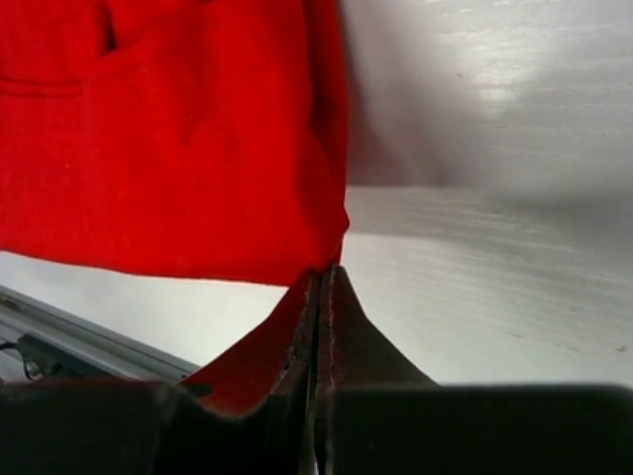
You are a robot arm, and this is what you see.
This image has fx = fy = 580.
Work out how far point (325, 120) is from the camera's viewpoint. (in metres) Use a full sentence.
In camera coordinates, point (325, 120) has a depth of 0.161 m.
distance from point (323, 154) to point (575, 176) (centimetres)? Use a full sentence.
distance from point (323, 154) to point (575, 176) is roughly 6.7 cm
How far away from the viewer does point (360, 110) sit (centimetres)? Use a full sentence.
Seen from the camera, point (360, 110) lies at a depth of 16.8 cm.
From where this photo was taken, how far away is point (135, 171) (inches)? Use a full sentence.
Point (135, 171) appears at a camera distance of 8.3 in.
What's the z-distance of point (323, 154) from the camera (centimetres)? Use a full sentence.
Point (323, 154) sits 16.3 cm from the camera.
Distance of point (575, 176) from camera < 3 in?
No.
